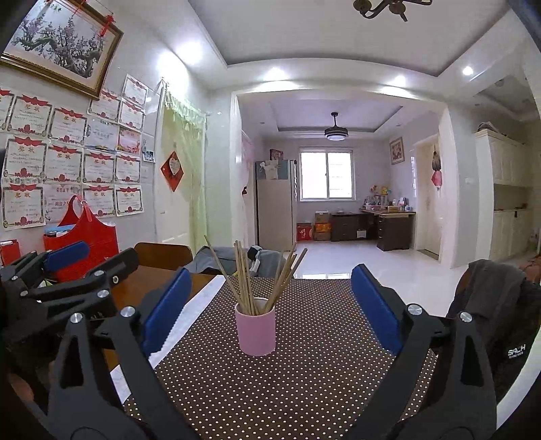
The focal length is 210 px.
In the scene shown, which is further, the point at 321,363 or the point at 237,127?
the point at 237,127

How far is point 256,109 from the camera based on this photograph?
3.264 meters

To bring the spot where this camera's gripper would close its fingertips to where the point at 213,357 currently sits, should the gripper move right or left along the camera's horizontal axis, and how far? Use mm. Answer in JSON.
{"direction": "left", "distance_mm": 120}

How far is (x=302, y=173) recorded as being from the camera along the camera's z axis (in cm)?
506.8

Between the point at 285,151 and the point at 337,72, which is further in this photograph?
the point at 285,151

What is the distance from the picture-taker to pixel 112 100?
91.1 cm

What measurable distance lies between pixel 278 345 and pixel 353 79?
2.821m

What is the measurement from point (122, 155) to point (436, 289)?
3.188m

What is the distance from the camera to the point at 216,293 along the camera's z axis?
65.4 centimetres

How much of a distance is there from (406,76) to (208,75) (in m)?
2.466

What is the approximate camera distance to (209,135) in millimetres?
2437

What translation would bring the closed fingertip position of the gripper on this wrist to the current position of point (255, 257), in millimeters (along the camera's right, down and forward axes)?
(-75, 181, 782)

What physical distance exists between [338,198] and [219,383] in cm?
503.9

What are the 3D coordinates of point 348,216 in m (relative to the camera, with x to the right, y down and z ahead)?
(1.762, 0.185, 4.586)

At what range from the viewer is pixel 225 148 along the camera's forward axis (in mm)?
2433

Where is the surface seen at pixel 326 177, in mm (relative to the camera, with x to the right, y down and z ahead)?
(1349, -768, 5005)

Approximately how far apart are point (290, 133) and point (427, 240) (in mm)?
3762

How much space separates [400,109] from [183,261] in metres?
3.872

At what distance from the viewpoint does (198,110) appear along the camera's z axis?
215.7cm

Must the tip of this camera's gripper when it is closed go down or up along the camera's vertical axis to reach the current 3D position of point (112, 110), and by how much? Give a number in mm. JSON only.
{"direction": "up", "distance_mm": 664}

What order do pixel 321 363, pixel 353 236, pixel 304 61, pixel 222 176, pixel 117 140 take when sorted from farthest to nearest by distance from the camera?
pixel 353 236 → pixel 222 176 → pixel 304 61 → pixel 117 140 → pixel 321 363

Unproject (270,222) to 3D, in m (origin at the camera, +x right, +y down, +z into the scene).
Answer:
(-0.026, 0.255, 3.968)

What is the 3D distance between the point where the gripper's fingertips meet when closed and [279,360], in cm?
33.7

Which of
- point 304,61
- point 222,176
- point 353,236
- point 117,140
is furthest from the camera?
point 353,236

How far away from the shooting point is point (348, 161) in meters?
4.903

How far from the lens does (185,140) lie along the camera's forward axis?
1.949 metres
